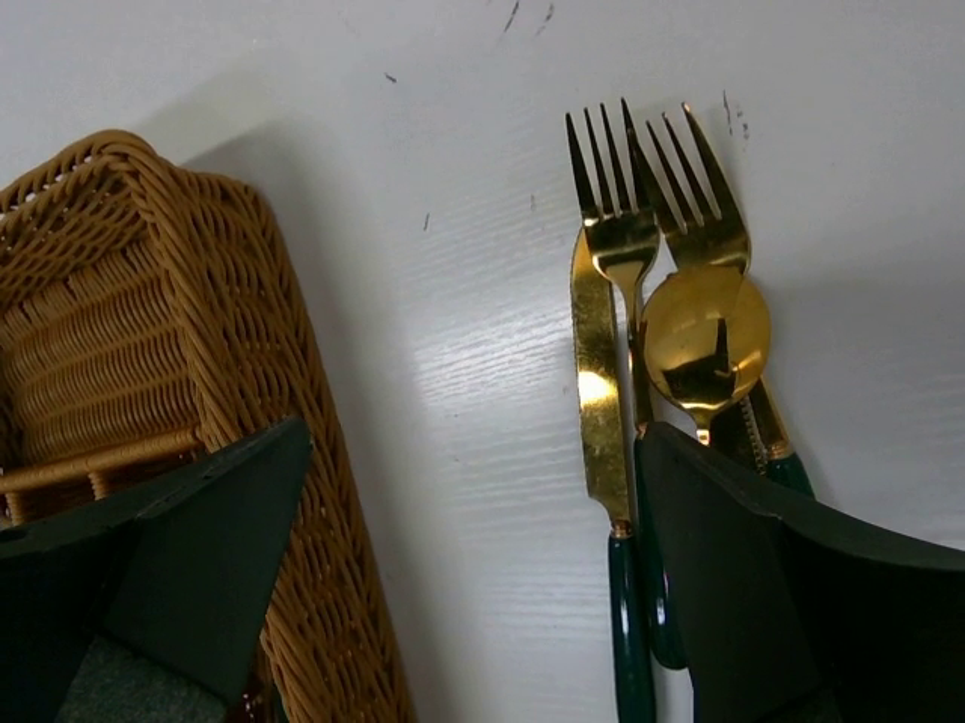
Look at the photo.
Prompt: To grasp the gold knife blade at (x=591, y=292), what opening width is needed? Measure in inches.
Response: 0.6 inches

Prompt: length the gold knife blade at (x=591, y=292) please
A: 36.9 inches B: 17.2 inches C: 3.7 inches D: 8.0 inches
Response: C: 3.7 inches

